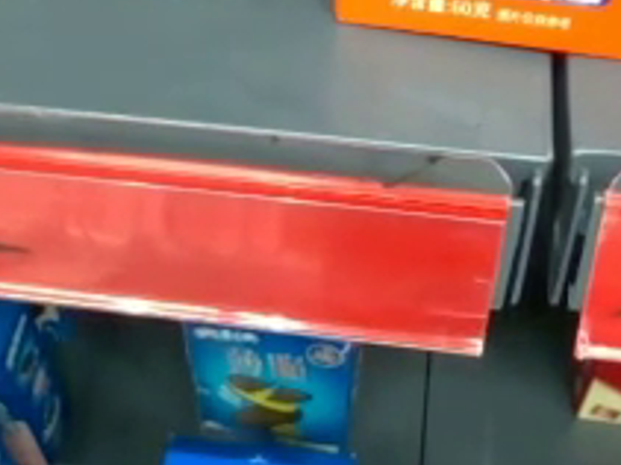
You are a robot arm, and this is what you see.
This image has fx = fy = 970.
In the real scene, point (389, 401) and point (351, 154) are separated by four hundred twenty-seven millimetres, point to point.
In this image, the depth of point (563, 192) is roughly two hundred thirty millimetres.
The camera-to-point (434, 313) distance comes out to two hundred forty-five millimetres.
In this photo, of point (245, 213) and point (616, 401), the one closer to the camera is point (245, 213).
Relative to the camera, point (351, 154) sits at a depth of two hundred twenty-eight millimetres.
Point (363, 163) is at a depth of two hundred twenty-eight millimetres.
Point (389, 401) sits six hundred thirty-two millimetres from the camera.
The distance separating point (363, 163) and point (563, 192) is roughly forty-eight millimetres.
